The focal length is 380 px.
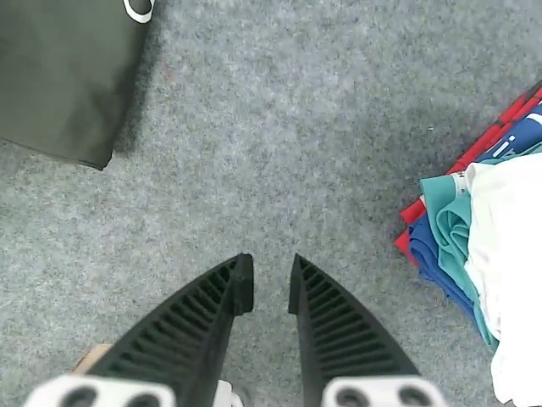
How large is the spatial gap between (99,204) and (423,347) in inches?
9.82

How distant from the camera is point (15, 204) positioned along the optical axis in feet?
0.80

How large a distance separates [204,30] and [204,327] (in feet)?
0.68

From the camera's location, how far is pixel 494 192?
208 mm

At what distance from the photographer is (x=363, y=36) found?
254 mm

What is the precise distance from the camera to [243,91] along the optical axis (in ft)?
0.82

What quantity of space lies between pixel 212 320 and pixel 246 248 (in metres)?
0.16

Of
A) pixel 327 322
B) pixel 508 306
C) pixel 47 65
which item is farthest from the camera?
pixel 47 65

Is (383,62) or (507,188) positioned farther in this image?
(383,62)

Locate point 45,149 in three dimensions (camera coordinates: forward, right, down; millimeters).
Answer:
(240, -146, -34)

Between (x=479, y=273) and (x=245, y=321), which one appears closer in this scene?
(x=479, y=273)

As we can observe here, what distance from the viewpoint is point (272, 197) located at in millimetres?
260

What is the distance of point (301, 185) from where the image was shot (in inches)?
10.29

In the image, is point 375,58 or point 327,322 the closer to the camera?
point 327,322

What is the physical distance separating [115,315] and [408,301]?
20.5 cm

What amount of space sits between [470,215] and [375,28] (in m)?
0.14

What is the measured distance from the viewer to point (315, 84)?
0.25m

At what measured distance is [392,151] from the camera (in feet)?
0.87

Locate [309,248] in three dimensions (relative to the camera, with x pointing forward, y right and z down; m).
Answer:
(0.267, 0.021, 0.031)

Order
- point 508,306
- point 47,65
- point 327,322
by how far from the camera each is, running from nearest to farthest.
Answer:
1. point 327,322
2. point 508,306
3. point 47,65

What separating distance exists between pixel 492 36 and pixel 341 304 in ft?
0.81

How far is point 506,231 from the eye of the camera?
7.92 inches

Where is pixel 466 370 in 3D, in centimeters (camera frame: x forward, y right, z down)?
(28.9, 14.1, 12.5)
